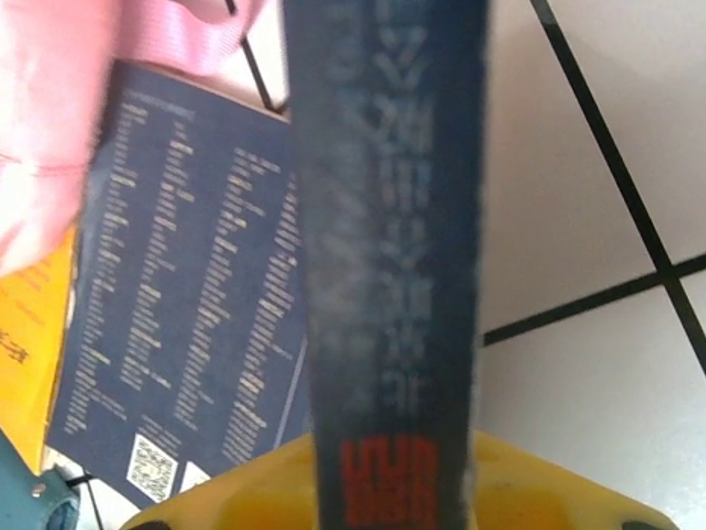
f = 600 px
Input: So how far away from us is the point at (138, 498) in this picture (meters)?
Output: 0.274 m
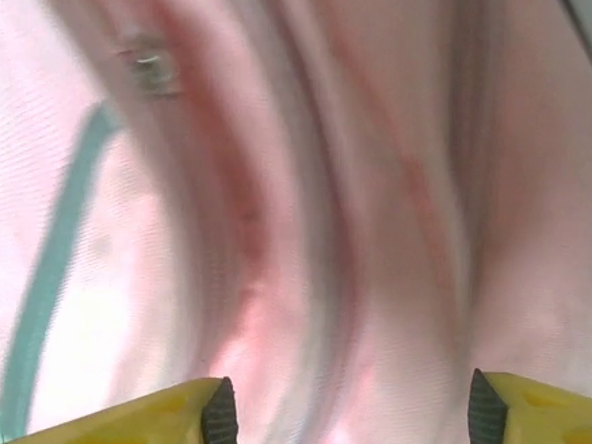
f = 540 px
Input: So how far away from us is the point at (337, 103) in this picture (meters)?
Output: 0.121 m
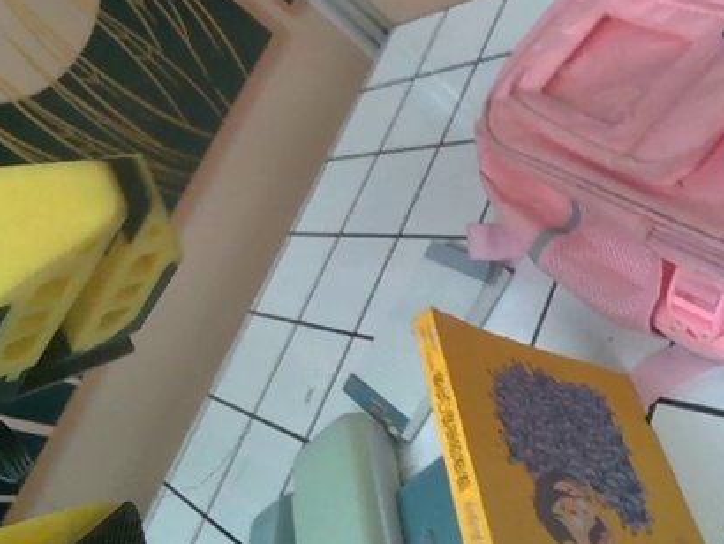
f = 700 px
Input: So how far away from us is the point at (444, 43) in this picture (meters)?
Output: 0.764 m
